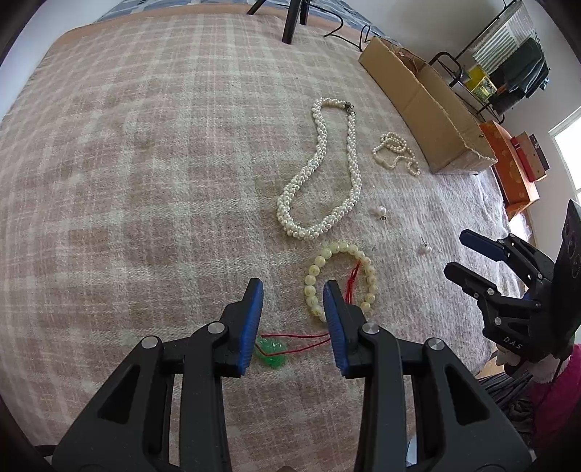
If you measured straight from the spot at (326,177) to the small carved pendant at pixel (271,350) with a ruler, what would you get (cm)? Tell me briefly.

I get 13.8 centimetres.

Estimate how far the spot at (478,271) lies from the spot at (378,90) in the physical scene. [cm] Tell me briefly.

It's about 29.8 centimetres.

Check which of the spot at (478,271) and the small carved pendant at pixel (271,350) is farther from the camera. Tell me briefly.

Farther: the spot at (478,271)

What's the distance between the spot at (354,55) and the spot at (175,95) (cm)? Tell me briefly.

Estimated: 32.5 centimetres.

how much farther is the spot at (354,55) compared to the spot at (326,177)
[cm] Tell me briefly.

That's about 12.4 centimetres.

